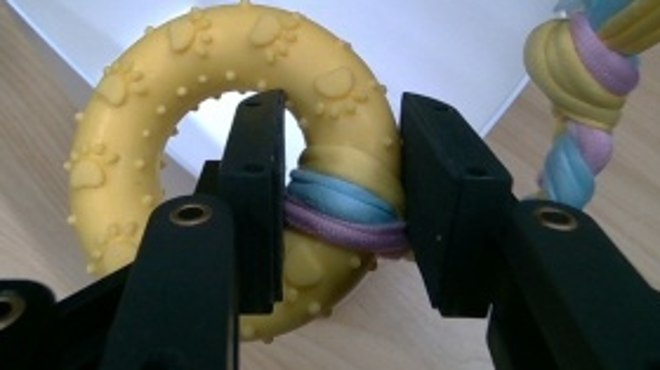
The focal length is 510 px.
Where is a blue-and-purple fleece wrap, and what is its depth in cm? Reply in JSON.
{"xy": [338, 210], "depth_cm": 9.2}
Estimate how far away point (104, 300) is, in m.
0.068
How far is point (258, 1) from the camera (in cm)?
41.0
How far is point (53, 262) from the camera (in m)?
0.307
